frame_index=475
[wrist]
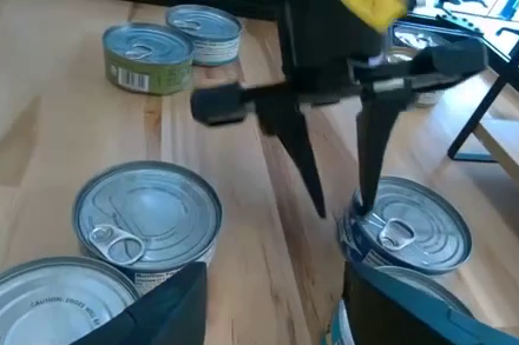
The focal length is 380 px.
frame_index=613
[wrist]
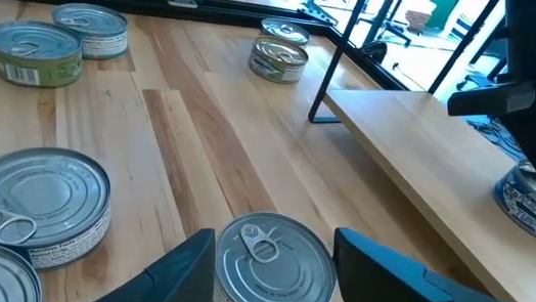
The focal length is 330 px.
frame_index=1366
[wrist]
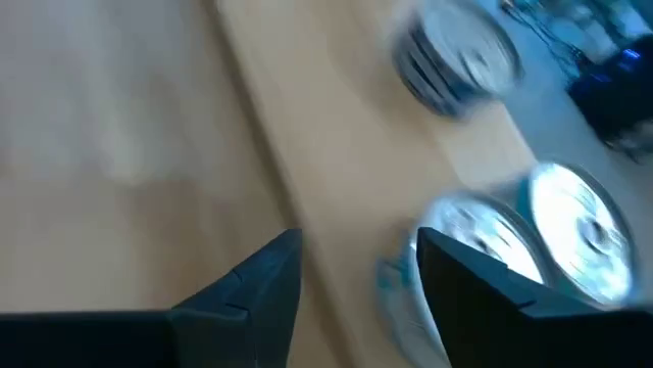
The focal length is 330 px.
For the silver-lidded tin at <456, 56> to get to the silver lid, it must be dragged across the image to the right.
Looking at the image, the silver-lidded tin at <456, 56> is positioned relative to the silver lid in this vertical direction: up.
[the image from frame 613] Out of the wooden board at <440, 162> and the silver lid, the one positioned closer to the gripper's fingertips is the wooden board.
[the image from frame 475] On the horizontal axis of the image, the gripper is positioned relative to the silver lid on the right.
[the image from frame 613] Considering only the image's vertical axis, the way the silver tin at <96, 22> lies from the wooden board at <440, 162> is up.
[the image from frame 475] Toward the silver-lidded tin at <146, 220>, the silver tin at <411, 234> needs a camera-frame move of 16.7cm left, 1.0cm up and 3.1cm back.
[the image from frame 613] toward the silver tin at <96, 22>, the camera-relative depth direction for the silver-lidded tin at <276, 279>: farther
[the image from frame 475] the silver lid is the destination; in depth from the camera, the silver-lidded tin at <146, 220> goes farther
